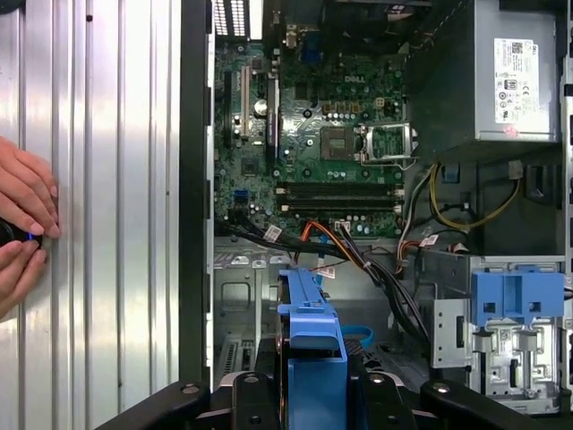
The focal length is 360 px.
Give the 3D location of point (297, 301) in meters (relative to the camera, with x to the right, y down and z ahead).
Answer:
(0.006, 0.038, 0.166)

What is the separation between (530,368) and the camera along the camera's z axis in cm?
31.7

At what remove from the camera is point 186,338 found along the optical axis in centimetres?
28.0

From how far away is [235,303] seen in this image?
17.81 inches

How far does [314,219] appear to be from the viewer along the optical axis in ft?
1.439

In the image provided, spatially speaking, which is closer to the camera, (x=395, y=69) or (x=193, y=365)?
(x=193, y=365)

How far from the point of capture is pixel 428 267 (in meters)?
0.386

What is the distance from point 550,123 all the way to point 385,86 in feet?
0.637

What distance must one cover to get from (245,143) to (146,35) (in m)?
0.193

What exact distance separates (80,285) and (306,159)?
32.6cm

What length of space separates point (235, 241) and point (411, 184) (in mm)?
240

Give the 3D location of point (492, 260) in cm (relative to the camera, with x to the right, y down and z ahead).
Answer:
(18.3, 3.6, 30.9)

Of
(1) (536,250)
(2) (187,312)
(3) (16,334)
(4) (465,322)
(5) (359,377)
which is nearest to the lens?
(5) (359,377)

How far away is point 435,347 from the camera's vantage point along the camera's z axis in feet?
1.014

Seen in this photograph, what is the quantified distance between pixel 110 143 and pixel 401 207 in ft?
1.243

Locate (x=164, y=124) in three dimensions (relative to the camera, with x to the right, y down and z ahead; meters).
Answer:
(-0.154, -0.120, 0.453)

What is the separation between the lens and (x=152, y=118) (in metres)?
0.452

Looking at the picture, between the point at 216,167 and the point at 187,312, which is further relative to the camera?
the point at 216,167

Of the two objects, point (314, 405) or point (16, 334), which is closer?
point (314, 405)

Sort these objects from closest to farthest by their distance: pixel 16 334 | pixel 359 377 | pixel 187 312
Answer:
pixel 359 377
pixel 187 312
pixel 16 334

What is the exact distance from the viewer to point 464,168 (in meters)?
0.474

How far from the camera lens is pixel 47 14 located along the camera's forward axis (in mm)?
443

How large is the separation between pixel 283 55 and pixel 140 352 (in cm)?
41.7
